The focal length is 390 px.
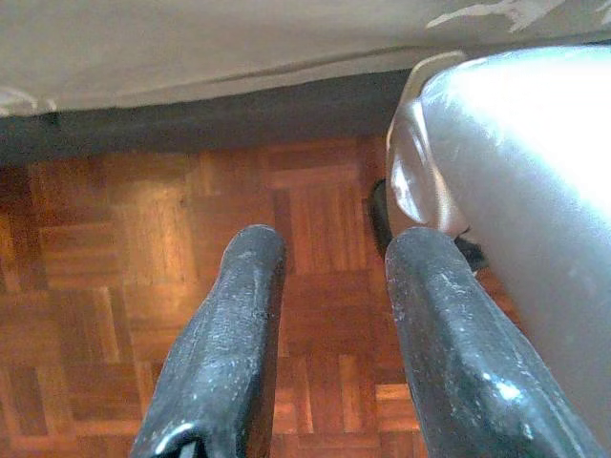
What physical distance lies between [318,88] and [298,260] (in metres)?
0.381

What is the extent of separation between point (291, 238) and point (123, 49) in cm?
42.5

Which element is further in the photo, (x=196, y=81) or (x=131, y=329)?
(x=131, y=329)

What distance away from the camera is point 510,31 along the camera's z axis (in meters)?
0.208

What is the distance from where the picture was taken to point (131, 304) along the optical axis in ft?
2.198

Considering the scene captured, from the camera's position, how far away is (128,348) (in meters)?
0.681

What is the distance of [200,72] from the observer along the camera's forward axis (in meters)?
0.224

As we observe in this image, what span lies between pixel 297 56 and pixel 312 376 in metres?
0.561

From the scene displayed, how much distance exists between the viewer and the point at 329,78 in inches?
9.78

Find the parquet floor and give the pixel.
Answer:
(144, 248)

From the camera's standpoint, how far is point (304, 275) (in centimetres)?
61.1

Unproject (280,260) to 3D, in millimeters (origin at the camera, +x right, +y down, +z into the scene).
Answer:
(-7, 7, 89)

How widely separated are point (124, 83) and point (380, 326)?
1.672 feet

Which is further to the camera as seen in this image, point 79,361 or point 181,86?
point 79,361

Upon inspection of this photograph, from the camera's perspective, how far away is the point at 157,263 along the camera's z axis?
0.655 metres

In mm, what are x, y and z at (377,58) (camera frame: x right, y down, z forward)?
(40, -100, 224)

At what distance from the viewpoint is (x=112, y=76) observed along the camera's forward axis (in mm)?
220

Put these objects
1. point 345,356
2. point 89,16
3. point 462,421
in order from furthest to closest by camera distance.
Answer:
point 345,356 > point 89,16 > point 462,421
